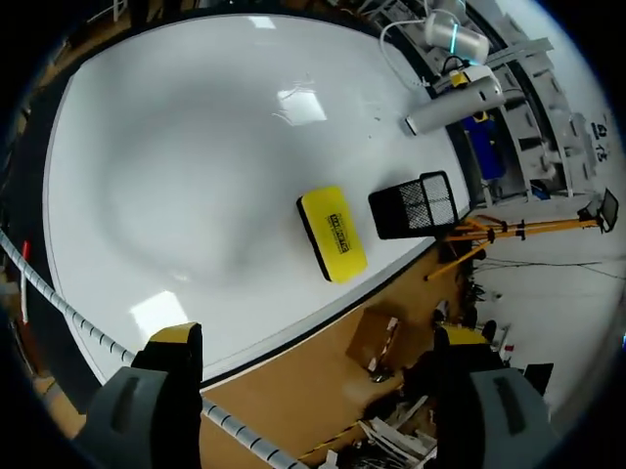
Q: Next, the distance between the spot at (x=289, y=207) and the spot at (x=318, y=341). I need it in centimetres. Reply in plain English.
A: The spot at (x=289, y=207) and the spot at (x=318, y=341) sit about 107 cm from each other.
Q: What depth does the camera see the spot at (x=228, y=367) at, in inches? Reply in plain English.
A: Relative to the camera, the spot at (x=228, y=367) sits at a depth of 7 in.
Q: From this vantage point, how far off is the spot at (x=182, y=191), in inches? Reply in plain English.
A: The spot at (x=182, y=191) is at a depth of 7 in.
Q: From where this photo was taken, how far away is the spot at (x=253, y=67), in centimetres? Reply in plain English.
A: The spot at (x=253, y=67) lies at roughly 22 cm from the camera.
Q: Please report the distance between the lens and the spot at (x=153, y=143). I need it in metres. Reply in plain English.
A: Relative to the camera, the spot at (x=153, y=143) sits at a depth of 0.16 m.
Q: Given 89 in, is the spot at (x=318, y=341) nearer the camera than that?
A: yes
